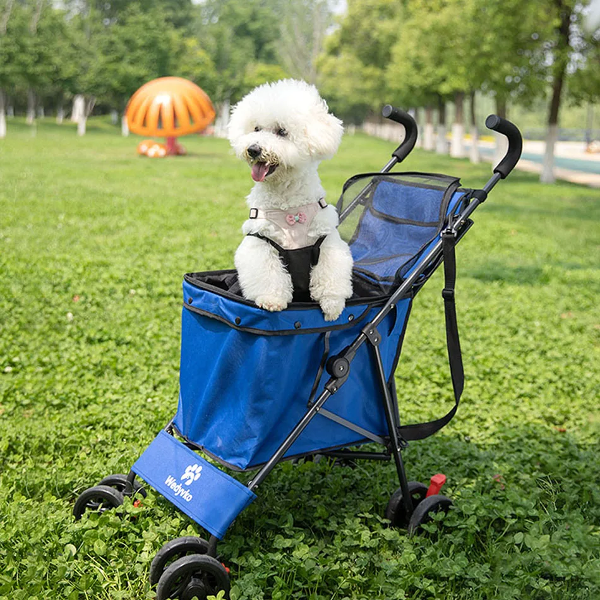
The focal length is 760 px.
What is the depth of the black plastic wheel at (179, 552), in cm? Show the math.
Opposite edges: (149, 578), (208, 542)
Real size ≈ 24.7 cm
Apparent size = √((208 − 149)² + (578 − 542)²) = 69 px
Distance = focal length × real size ÷ apparent size = 760 × 24.7 ÷ 69 = 272.1 cm
